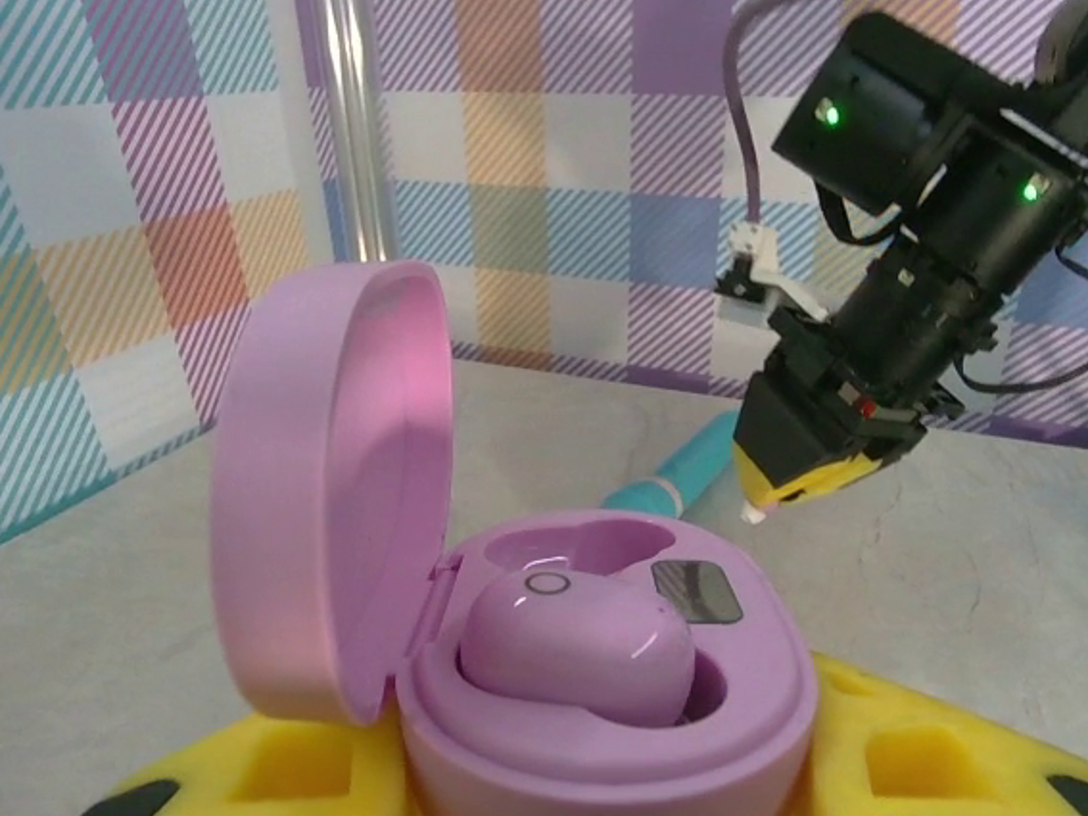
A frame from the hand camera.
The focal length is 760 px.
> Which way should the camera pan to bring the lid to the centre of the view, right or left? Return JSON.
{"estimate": "left"}
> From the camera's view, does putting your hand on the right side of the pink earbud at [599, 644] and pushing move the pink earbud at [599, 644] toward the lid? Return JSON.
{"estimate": "yes"}
